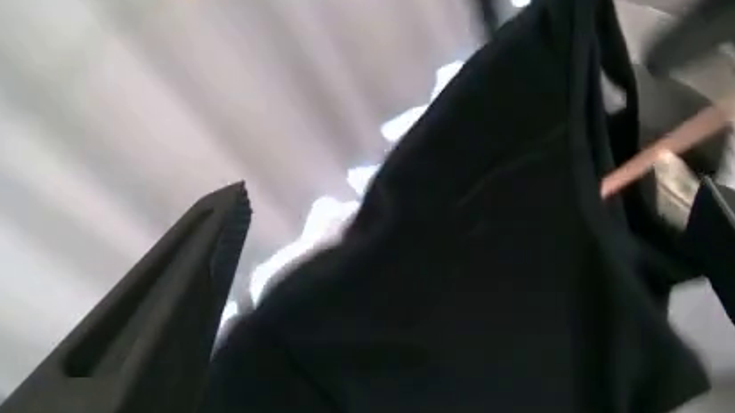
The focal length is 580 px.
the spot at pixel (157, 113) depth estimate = 1.22 metres.
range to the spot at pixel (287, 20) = 1.33 metres.
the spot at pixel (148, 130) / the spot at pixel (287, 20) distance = 0.39 metres.
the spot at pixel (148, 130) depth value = 1.22 metres.
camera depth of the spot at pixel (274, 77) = 1.37 metres.
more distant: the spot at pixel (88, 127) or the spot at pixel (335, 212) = The spot at pixel (335, 212).
